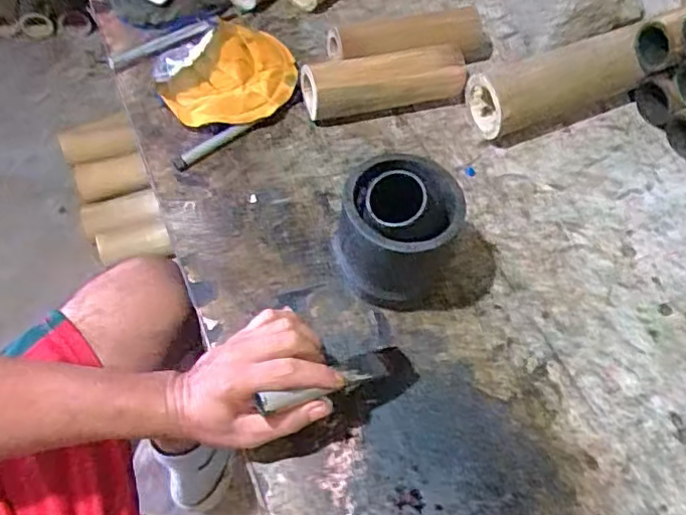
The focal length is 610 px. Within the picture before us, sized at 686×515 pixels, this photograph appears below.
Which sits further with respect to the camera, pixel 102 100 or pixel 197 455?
pixel 102 100

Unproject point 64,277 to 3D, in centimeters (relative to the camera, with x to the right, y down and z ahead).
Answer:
(-55.4, 3.9, 122.4)

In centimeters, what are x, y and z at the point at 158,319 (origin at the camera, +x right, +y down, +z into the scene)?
(-17.9, 6.0, 59.8)

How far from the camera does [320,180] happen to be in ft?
2.094

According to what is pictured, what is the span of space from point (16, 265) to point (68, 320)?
0.754 metres

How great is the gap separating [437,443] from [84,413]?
0.277 meters

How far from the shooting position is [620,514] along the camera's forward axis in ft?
1.610

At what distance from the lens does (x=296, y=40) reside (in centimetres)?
74.1

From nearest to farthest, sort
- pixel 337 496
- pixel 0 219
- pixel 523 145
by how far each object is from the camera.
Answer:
pixel 337 496, pixel 523 145, pixel 0 219

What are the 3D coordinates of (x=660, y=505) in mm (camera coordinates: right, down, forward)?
(256, 200, 495)

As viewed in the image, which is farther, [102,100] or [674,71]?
[102,100]

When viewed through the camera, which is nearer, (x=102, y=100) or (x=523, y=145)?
(x=523, y=145)

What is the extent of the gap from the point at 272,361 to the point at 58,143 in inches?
40.91

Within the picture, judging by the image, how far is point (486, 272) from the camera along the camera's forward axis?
0.598m

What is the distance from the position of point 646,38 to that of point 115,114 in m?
0.974

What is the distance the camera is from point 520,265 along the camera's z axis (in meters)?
0.607

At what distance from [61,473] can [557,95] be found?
60.9 cm

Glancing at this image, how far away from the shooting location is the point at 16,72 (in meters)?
1.341

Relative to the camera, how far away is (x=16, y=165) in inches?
52.07

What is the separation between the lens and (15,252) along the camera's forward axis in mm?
1215

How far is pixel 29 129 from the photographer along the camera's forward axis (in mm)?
1329

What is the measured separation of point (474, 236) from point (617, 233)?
0.150 metres

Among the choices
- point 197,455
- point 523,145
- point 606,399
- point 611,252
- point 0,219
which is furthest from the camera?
point 0,219
